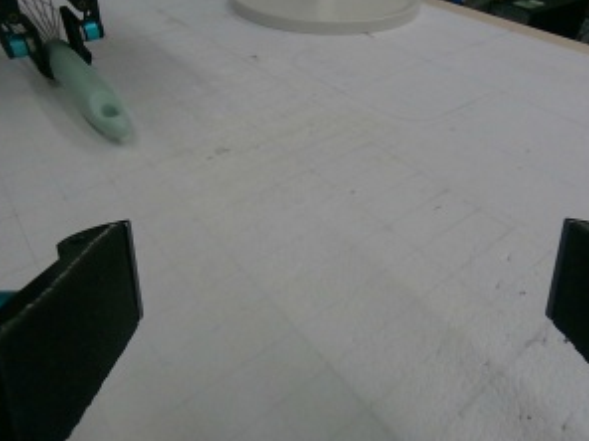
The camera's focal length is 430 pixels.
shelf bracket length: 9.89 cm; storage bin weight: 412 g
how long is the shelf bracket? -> the shelf bracket is 9.89 cm long.
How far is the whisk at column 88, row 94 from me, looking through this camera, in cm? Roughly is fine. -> Around 27 cm
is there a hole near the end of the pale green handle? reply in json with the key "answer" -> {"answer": "yes"}
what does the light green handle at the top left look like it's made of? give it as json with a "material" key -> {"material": "plastic"}
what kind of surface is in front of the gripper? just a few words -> a scuffed white tabletop
